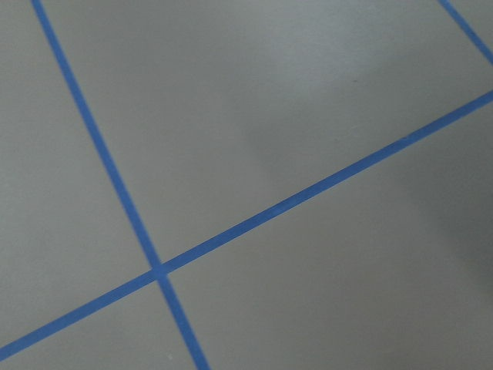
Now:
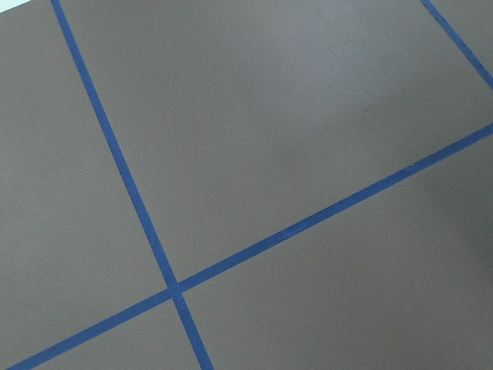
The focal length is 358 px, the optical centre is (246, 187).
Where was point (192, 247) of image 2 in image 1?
[177, 226]
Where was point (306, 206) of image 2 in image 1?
[296, 180]
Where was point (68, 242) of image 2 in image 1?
[44, 224]
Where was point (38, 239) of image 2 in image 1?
[13, 222]
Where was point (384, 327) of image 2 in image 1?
[380, 303]
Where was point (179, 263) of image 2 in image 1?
[164, 243]
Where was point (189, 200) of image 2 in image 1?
[172, 177]
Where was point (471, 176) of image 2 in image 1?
[466, 146]
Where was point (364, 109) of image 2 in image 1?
[355, 80]
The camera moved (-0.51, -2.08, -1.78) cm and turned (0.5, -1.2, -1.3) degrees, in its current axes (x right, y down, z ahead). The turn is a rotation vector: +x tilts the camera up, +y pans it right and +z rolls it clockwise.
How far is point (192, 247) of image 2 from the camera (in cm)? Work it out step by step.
Same point in image 1: (177, 226)
Lens distortion: small
Corrected for the turn = (177, 226) rotated by (-0.5, 1.2, 1.3) degrees = (184, 228)
Disparity in y = 228 - 247 = -19 px
Pixels from centre = 228 - 187 = 41 px
Depth = (focal length * move down - pixels from centre * move ahead) / disparity = (358 * (-2.08) - 41 * (-1.78)) / (-19) = (-744.64 - (-72.98)) / (-19) = -671.66 / (-19) = 35.4 cm
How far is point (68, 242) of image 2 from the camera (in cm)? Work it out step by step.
Same point in image 1: (44, 224)
Lens distortion: small
Corrected for the turn = (44, 224) rotated by (-0.5, 1.2, 1.3) degrees = (53, 222)
Disparity in y = 222 - 242 = -20 px
Pixels from centre = 222 - 187 = 35 px
Depth = (focal length * move down - pixels from centre * move ahead) / disparity = (358 * (-2.08) - 35 * (-1.78)) / (-20) = (-744.64 - (-62.3)) / (-20) = -682.34 / (-20) = 34.1 cm
